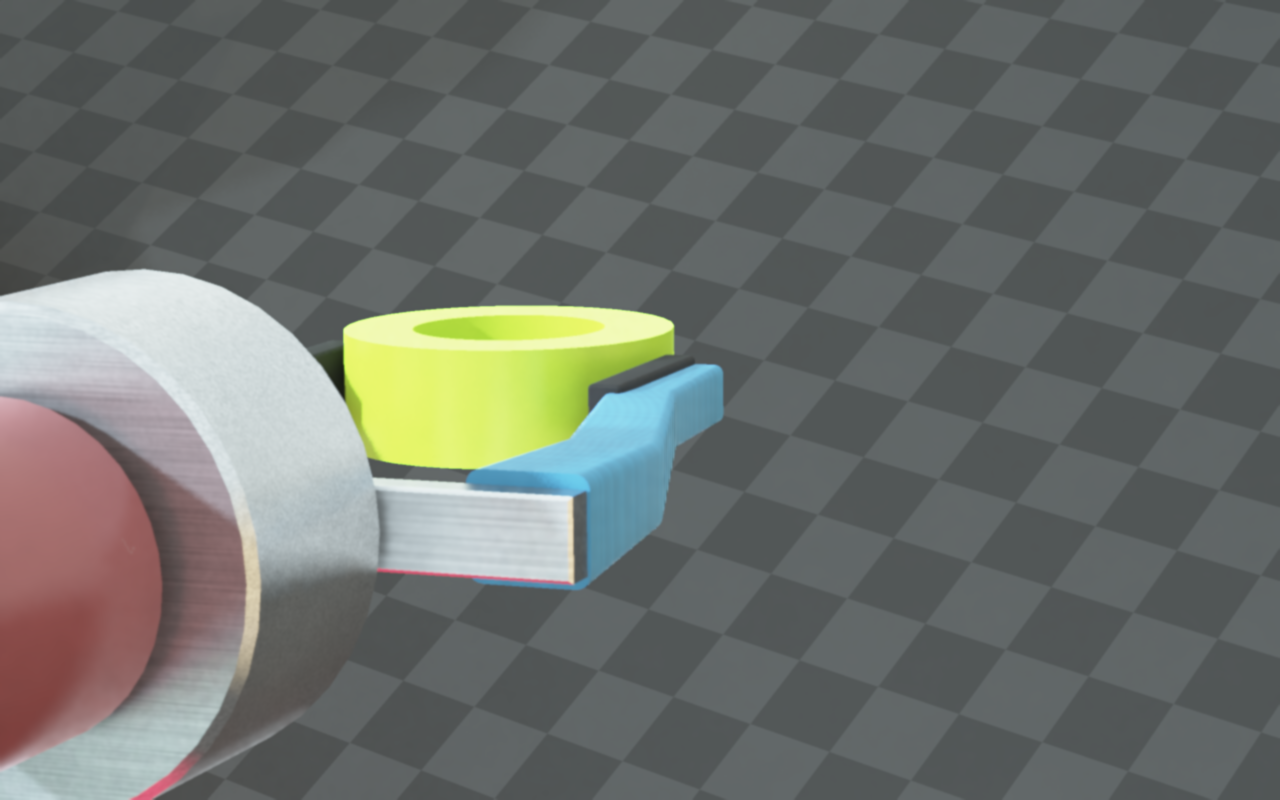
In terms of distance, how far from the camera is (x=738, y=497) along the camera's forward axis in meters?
2.055

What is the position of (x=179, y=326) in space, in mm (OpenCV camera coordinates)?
(-58, -9, 443)

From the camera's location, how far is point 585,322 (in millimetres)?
596

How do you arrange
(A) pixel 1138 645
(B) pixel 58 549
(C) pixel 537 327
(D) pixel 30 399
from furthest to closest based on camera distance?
1. (A) pixel 1138 645
2. (C) pixel 537 327
3. (D) pixel 30 399
4. (B) pixel 58 549

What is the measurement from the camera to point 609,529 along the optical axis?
0.467 metres

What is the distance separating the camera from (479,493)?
457 millimetres

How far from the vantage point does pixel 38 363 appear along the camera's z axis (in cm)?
43.4

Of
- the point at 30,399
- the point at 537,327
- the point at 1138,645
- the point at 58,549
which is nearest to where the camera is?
the point at 58,549

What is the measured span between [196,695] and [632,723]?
151.3cm

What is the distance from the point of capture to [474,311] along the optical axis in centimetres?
60.7

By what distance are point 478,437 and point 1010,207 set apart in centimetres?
166.2

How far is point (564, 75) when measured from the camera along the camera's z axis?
94.54 inches

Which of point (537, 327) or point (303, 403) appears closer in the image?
point (303, 403)

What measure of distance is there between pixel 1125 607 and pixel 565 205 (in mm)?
539

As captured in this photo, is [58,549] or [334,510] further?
[334,510]

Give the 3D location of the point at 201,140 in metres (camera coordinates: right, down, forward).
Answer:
(-0.302, -0.179, 2.434)

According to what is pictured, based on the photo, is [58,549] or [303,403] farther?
[303,403]

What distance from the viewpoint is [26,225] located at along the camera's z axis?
7.883 ft

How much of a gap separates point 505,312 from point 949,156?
5.461ft

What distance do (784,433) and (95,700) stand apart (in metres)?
1.672

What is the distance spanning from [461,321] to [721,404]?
5.2cm

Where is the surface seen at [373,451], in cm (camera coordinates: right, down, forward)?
(-4.3, 0.8, 57.2)

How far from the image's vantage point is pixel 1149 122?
2.232 metres
